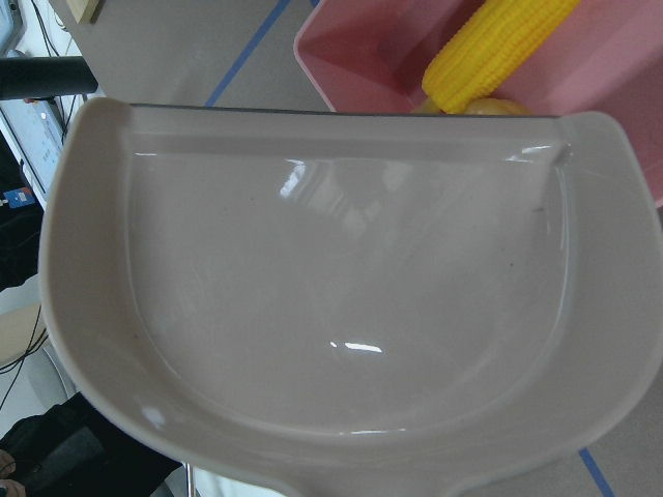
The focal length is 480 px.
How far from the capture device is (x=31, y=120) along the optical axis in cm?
104.6

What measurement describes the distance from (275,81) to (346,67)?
152 mm

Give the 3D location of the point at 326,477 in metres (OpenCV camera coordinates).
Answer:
(-0.002, 0.076, 0.162)

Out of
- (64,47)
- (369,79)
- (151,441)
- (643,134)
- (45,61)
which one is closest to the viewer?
(151,441)

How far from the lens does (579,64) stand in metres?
0.352

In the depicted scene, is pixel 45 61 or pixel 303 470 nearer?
pixel 303 470

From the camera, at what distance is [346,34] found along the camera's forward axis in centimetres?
41.1

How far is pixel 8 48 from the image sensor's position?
3.583 ft

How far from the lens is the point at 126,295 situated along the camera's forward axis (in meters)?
0.214

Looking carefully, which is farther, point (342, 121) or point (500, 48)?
point (500, 48)

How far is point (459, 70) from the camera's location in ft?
1.197

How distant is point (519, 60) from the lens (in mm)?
349

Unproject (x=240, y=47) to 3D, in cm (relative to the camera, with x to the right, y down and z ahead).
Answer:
(-10.5, -23.6, 55.6)

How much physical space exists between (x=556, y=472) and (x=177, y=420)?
16.88 inches

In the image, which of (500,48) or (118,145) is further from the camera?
(500,48)

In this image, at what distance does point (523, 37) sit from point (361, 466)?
304 millimetres

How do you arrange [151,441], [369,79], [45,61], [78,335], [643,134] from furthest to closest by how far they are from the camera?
[45,61] > [369,79] > [643,134] > [78,335] > [151,441]

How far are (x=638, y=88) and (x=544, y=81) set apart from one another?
0.209 ft

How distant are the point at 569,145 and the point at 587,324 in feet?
0.283

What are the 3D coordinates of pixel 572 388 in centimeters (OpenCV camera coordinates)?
(9.4, 5.4, 18.9)

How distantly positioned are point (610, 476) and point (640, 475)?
0.026 metres

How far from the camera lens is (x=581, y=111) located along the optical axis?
0.360 meters

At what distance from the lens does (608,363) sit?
0.609 ft
